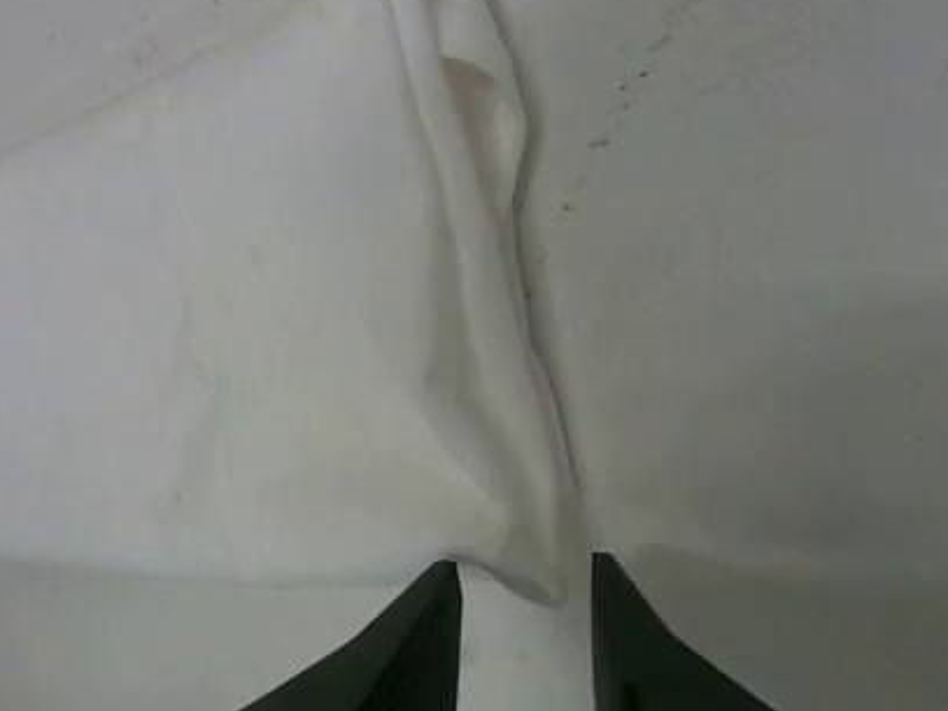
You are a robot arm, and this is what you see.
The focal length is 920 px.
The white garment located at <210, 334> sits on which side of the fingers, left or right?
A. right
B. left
B
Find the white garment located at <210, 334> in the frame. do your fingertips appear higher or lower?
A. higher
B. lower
B
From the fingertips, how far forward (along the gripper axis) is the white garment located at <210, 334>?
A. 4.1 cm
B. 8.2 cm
B
